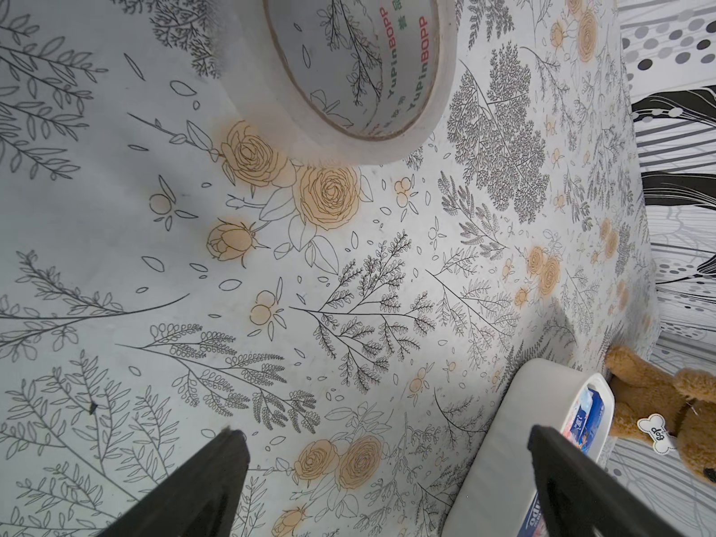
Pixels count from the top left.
For this image, is the camera closer to the spot at 349,100 or not, when compared with the spot at 155,248? Answer in JSON.
Answer:
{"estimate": false}
How much distance separates the camera from the spot at 694,71? I need it in cm. Answer in JSON.
Answer:
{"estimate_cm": 30.3}
Which of the spot at 332,310 and the spot at 538,314 is at the front, depth-wise? Answer in JSON.
Answer:
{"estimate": "spot at 332,310"}
The spot at 349,100 from the spot at 328,220, distance? I need it in cm. Answer in JSON.
Answer:
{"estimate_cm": 6.1}
Along the viewing direction, how far away is the spot at 599,266? I need it in cm. Answer in JSON.
Answer:
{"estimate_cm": 39.8}
Check whether the distance from the camera to the spot at 328,220 is below 7cm. Answer in JSON.
Answer:
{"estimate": false}
